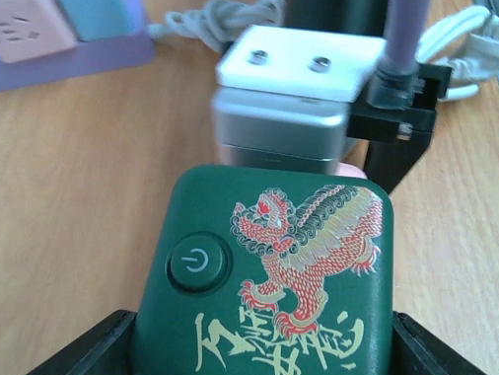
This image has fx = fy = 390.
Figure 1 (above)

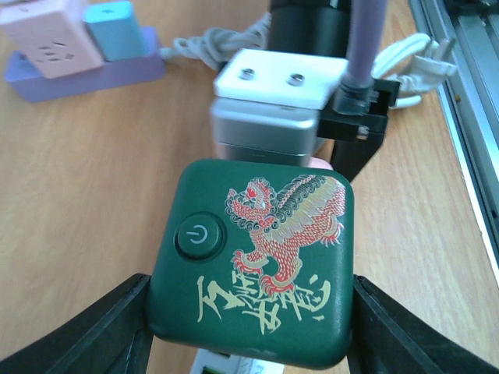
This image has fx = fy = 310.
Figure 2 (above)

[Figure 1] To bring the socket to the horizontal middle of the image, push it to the right.
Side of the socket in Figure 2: left.
